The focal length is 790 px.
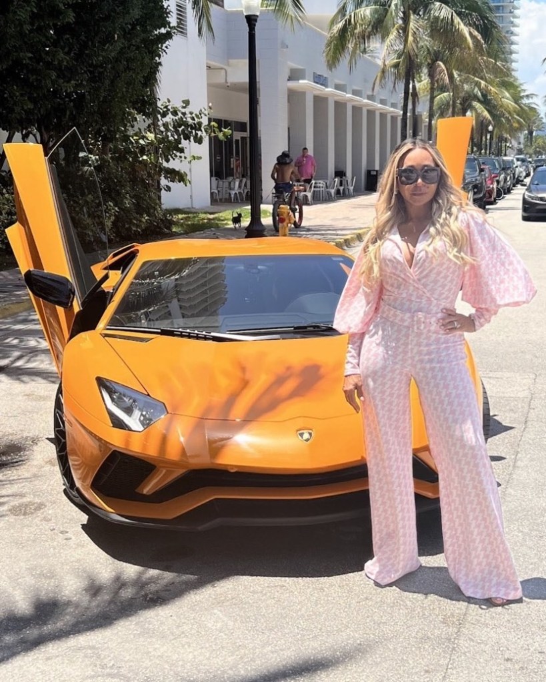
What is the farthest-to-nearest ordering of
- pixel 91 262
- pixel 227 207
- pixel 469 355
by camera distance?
pixel 227 207 > pixel 91 262 > pixel 469 355

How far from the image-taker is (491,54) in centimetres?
3225

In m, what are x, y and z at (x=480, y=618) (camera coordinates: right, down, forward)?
(0.79, 1.06, 3.01)

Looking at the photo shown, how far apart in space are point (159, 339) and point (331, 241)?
11.3 m

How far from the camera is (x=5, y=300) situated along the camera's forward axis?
10.5 meters

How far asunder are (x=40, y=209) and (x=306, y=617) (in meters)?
3.04

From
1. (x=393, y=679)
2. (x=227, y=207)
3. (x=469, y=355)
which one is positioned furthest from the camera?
(x=227, y=207)

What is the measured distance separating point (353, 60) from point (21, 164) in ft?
84.8

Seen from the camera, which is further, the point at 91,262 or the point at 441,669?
the point at 91,262

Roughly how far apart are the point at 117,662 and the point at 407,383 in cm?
147

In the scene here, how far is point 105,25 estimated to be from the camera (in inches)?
526

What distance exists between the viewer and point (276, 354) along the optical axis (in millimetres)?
3996

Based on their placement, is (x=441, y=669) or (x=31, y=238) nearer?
(x=441, y=669)

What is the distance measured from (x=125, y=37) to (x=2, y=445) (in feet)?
36.3

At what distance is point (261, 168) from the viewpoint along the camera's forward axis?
29453 mm

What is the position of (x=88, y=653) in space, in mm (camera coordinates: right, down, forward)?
(-665, 1125, 2840)

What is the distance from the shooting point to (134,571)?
3.46m

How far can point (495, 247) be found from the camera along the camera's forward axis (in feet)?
9.73

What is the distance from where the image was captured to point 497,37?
102ft

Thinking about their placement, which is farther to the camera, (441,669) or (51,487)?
(51,487)

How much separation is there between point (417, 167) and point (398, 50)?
93.9 feet

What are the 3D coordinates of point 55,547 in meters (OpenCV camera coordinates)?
(-1.02, 0.97, 3.71)

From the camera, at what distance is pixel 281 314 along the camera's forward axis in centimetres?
457
